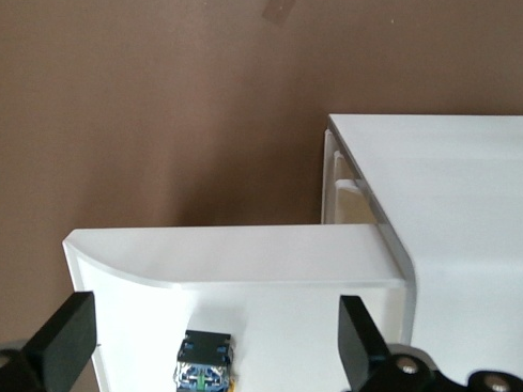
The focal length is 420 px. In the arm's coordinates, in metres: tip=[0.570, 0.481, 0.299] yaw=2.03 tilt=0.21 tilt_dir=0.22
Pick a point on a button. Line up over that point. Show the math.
Button: at (204, 369)
Going straight down, the gripper lands at: (248, 118)
Gap right in the image ≈ -0.022 m
Gap up in the image ≈ -0.111 m
Image right, in the arm's axes = (cos(yaw), sin(yaw)) = (cos(2.03), sin(2.03)) = (-0.443, 0.896)
Image up, in the arm's axes = (-sin(yaw), cos(yaw)) = (-0.896, -0.443)
Move = gap right × image right + gap up × image up = -0.022 × (-0.443, 0.896) + (-0.111) × (-0.896, -0.443) = (0.109, 0.029) m
New position = tip + move = (0.570, 0.481) + (0.109, 0.029) = (0.679, 0.510) m
Distance to move = √(0.109² + 0.029²) = 0.113 m
Lined up before the move (within 0.02 m)? 0.113 ≥ 0.02, so no
